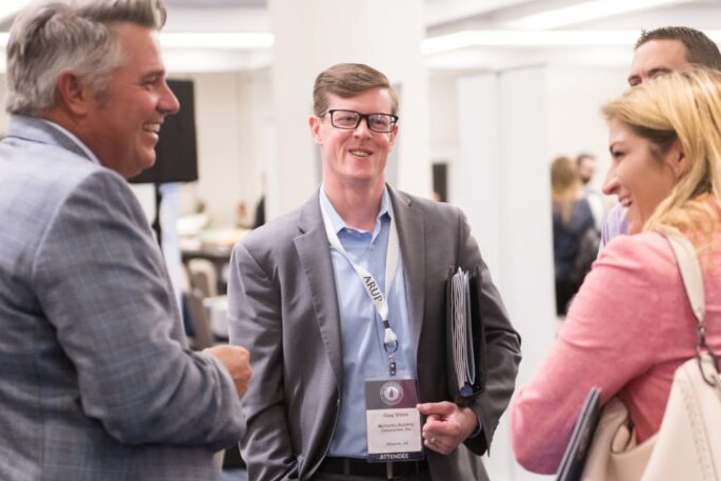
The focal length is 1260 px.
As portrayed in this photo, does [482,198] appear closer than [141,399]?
No

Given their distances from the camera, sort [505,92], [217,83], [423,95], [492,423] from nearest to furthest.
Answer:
[492,423] → [423,95] → [505,92] → [217,83]

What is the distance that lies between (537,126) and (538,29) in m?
8.21

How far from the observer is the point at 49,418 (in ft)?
5.68

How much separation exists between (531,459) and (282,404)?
3.22 feet

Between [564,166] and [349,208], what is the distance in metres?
6.55

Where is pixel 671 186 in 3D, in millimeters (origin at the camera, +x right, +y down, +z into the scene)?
(445, -77, 1790)

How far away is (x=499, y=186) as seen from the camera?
21.4ft

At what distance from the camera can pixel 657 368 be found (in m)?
1.67

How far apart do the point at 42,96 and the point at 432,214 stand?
113 centimetres

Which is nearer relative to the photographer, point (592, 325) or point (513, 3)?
point (592, 325)

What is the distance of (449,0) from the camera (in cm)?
1312

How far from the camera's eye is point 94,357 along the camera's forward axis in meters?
1.68

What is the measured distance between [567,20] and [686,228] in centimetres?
1176

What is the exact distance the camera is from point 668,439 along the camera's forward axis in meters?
1.59

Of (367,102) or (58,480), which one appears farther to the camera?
(367,102)

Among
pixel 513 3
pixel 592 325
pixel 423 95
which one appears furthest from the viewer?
pixel 513 3

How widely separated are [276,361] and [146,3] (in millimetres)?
1001

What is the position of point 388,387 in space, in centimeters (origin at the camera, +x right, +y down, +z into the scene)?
(6, 30, 254)

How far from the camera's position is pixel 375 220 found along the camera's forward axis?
2722mm

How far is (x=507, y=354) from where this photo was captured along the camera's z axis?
2.73 m

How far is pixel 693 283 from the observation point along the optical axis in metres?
1.64

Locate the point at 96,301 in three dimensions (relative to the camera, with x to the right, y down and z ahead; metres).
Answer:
(-0.35, 0.08, 1.68)
